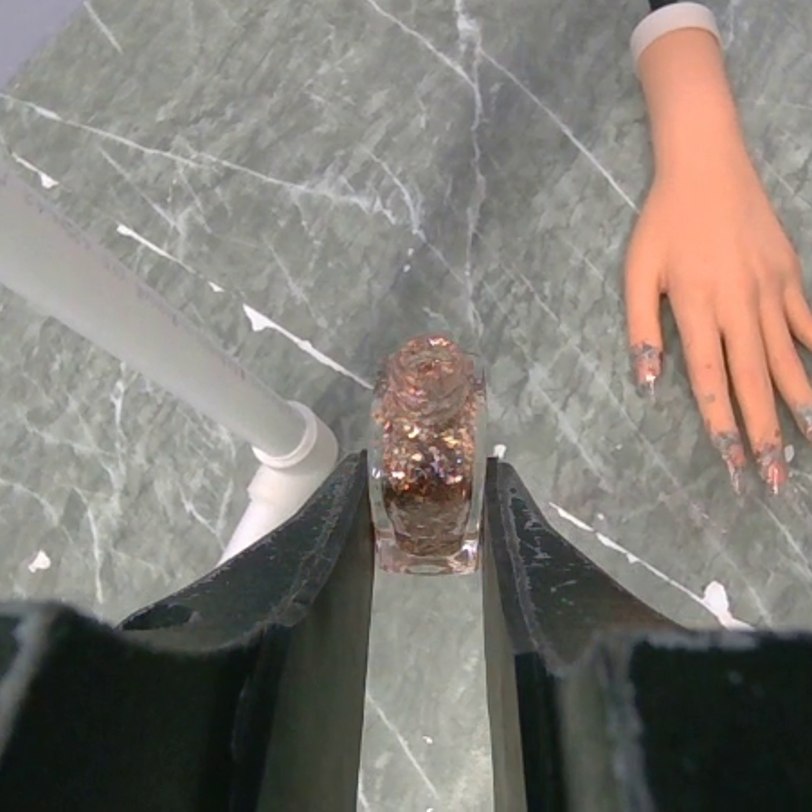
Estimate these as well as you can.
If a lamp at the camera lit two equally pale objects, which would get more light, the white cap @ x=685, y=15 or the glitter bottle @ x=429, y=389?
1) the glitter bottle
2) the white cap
1
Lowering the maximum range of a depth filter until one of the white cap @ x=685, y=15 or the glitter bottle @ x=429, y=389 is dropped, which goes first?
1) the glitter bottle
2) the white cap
2
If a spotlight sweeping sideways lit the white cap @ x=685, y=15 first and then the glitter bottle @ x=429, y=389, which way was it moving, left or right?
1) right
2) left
2
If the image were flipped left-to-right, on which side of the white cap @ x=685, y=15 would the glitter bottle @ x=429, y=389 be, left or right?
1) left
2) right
2
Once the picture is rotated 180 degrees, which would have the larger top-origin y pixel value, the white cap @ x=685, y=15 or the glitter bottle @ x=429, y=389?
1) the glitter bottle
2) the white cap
2
